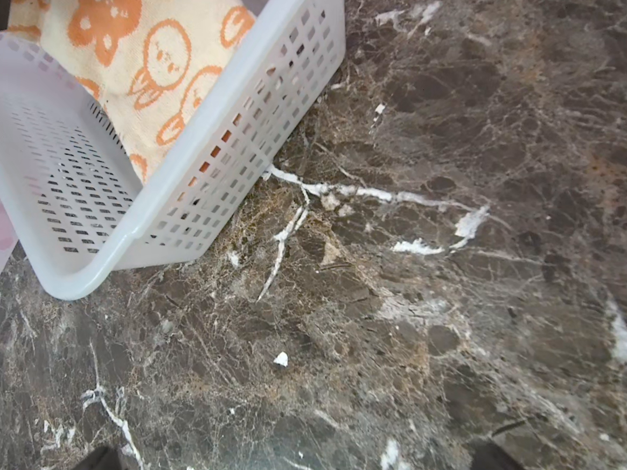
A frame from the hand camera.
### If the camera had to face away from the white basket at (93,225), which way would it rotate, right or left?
right

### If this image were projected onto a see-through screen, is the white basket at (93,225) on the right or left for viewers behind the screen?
right

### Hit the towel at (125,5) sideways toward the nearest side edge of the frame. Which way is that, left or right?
left

